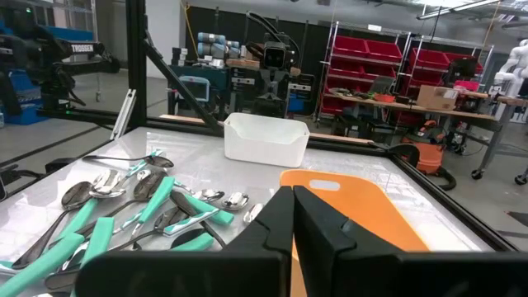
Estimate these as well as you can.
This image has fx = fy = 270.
Operator: Sliding the wide green handle at (44,265) straight sideways out of the frame, which way is the longer trip, right or left?
Robot: Right.
Operator: Rotate this image 180 degrees: would the wide green handle at (44,265) then appear lower than the solid teal-handled utensil at (162,193)?
Robot: No.
Operator: If the solid teal-handled utensil at (162,193) tows the wide green handle at (44,265) behind it, which way is the pair heading in the image, left or right?
Robot: Right.
Operator: Plotting raw top-origin pixel (x, y) centers on a standard y-up chart, which point sits nearer the chart's top, the solid teal-handled utensil at (162,193) or the wide green handle at (44,265)?
Robot: The wide green handle.
